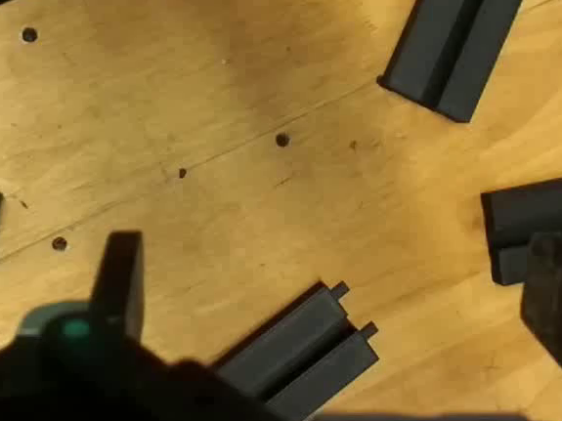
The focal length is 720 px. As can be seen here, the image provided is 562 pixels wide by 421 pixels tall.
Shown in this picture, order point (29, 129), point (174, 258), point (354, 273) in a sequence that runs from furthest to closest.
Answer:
1. point (354, 273)
2. point (174, 258)
3. point (29, 129)

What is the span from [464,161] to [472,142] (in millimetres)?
14

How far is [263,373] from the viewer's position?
1.569 feet

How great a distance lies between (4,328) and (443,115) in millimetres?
317

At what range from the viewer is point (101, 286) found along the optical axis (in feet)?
0.418

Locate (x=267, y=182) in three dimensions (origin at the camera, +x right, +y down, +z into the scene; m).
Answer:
(-0.010, -0.019, 0.474)

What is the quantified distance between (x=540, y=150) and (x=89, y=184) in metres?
0.310

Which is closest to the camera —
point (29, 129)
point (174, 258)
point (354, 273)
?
point (29, 129)

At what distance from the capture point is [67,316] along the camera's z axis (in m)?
0.115

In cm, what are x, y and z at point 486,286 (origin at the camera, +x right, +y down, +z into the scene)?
(14.0, 5.2, 52.1)

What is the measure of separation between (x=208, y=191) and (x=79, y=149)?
0.087 meters

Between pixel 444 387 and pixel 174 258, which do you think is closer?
pixel 174 258

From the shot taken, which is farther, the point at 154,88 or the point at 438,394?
the point at 438,394

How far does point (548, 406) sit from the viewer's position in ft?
1.781

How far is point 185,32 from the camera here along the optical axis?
1.472 feet

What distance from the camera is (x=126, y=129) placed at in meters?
0.447

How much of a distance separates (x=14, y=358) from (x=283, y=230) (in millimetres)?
372

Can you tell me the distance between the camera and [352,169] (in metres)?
0.487

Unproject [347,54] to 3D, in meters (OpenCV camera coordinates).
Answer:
(0.043, -0.104, 0.477)

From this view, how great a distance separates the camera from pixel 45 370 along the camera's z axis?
0.110 m

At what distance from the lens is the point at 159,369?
0.096 meters

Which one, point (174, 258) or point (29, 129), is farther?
point (174, 258)

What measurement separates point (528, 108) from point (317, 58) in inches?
6.06
